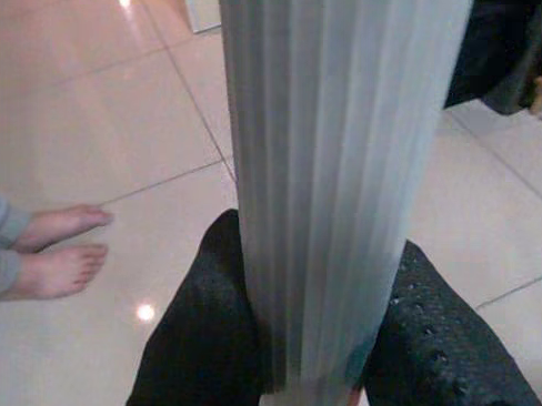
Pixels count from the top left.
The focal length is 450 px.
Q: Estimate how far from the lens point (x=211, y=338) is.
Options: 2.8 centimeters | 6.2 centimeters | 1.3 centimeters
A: 6.2 centimeters
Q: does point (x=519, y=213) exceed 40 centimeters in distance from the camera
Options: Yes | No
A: Yes
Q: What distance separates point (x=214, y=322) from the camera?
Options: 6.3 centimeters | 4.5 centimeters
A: 6.3 centimeters
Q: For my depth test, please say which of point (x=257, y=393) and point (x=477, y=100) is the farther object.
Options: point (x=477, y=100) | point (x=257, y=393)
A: point (x=477, y=100)
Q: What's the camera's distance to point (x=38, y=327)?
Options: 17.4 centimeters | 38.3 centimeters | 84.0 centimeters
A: 84.0 centimeters
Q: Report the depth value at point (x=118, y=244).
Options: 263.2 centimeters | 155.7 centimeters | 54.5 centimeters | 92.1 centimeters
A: 92.1 centimeters
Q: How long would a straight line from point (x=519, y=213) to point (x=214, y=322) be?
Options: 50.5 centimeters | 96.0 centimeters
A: 96.0 centimeters
